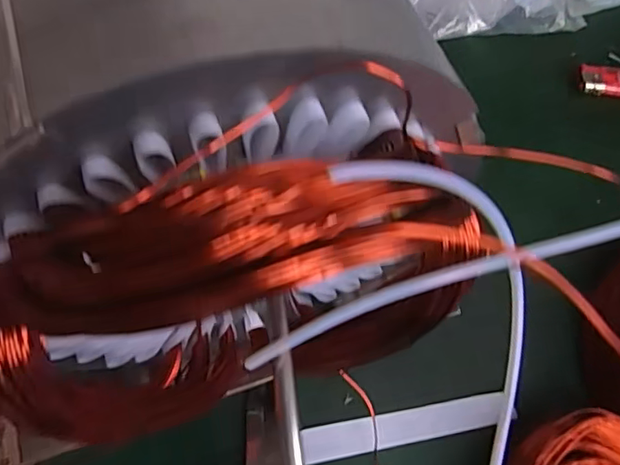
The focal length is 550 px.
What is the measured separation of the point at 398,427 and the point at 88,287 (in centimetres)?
19.7

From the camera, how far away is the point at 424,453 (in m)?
0.25

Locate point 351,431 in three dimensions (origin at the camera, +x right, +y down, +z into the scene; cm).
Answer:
(1.9, 9.2, 25.5)

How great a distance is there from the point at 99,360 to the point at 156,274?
10.6cm

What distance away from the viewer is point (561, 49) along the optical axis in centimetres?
38.4

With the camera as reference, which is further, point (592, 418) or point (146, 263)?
point (592, 418)

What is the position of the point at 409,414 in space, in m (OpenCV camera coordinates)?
(0.047, 0.086, 0.259)

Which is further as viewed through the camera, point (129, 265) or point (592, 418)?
point (592, 418)

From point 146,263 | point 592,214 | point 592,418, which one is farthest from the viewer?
point 592,214

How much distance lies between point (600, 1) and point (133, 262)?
431 mm

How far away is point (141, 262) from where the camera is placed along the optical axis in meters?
0.09

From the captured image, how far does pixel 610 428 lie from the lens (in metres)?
0.24

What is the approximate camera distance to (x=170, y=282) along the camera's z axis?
9.5 cm

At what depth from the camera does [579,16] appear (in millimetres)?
395

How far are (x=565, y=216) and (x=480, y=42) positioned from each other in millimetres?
142

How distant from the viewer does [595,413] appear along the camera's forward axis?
24.2 cm

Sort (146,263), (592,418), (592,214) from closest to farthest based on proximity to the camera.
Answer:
(146,263), (592,418), (592,214)

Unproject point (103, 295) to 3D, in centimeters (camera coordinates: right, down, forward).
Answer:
(-3.6, 1.1, 9.6)

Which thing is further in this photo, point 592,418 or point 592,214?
point 592,214

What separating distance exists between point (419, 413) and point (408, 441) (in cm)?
1.4

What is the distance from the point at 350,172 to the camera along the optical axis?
3.77 inches

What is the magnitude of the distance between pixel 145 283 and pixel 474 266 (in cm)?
7.1

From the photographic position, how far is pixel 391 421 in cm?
25.7
